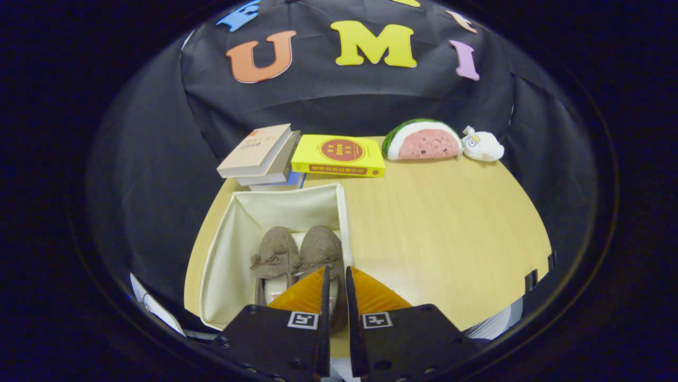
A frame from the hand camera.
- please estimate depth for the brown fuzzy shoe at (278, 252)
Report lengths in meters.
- Roughly 0.252 m from the viewpoint.
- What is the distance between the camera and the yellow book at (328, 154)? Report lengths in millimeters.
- Estimated at 488 mm.
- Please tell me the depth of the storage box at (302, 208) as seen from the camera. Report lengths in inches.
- 10.9 in from the camera.
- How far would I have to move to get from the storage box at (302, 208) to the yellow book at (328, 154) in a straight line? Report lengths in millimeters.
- It comes to 265 mm.
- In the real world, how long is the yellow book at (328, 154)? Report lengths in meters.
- Best guess, 0.267 m.
